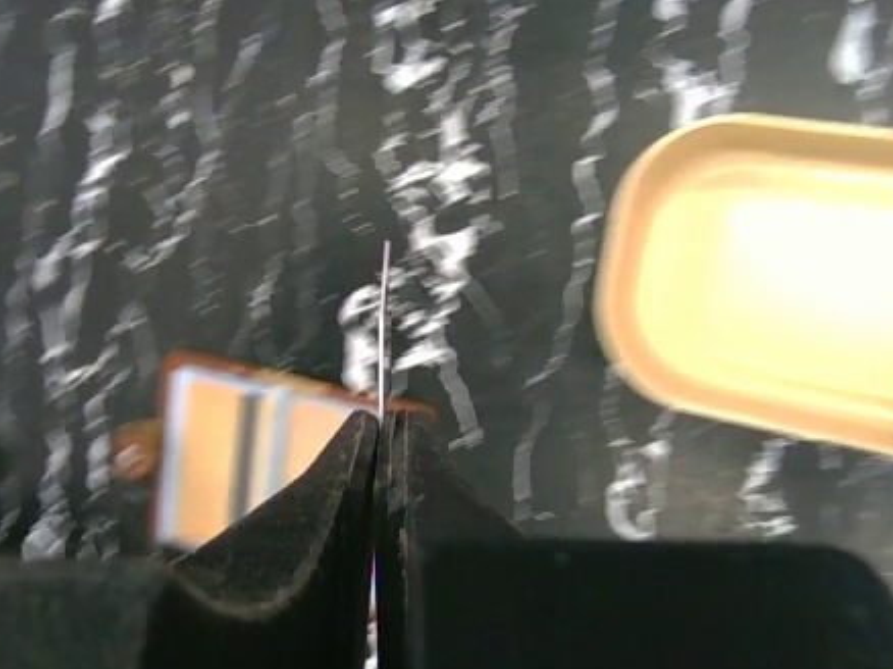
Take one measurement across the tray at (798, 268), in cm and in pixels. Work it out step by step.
Actual span ~ 10.9 cm
Opposite edges: (831, 438), (862, 127)
Apparent span = sqrt((862 - 831)**2 + (438 - 127)**2) = 313 px
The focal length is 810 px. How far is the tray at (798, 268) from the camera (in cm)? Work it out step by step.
Depth = focal length * actual span / apparent span = 810 * 10.9 / 313 = 28.2 cm
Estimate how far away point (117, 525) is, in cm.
45.8
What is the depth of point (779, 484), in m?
0.306
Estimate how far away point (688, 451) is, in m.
0.320
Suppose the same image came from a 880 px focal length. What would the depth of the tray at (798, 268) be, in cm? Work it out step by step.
Depth = focal length * actual span / apparent span = 880 * 10.9 / 313 = 30.6 cm
